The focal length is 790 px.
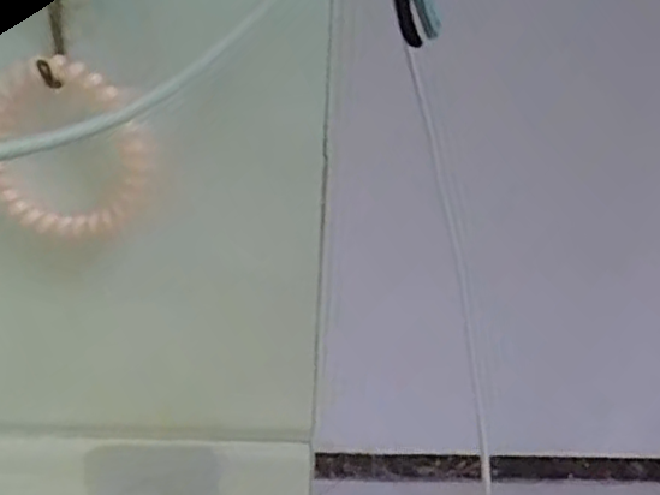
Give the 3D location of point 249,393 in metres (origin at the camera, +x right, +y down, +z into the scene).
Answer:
(-0.033, 0.060, 0.325)

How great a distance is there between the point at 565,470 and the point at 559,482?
3.1 cm

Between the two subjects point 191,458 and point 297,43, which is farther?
point 191,458

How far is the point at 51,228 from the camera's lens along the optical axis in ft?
0.891

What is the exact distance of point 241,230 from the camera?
0.994ft

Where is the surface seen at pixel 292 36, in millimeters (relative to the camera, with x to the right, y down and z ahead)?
(-12, -70, 262)

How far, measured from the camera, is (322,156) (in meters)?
0.275

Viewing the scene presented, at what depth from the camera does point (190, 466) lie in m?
0.330

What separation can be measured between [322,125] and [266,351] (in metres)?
0.098

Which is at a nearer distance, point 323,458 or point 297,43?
point 297,43

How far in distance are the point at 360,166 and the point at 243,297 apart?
1353 mm

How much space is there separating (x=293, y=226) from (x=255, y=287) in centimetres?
3.3

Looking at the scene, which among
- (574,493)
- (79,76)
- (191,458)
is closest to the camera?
(79,76)

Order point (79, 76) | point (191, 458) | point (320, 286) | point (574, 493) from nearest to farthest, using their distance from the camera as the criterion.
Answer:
point (79, 76)
point (320, 286)
point (191, 458)
point (574, 493)

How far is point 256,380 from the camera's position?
1.057 ft

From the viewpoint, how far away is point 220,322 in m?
0.319

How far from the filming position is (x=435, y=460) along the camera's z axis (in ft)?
6.320

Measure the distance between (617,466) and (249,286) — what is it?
1.782m

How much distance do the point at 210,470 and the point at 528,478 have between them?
1693 mm

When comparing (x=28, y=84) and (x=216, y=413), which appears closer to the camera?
(x=28, y=84)

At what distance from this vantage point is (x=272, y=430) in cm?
32.6

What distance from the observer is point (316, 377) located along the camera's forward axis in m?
0.315

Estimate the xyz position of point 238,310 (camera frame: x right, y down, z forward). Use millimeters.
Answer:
(-37, 25, 315)
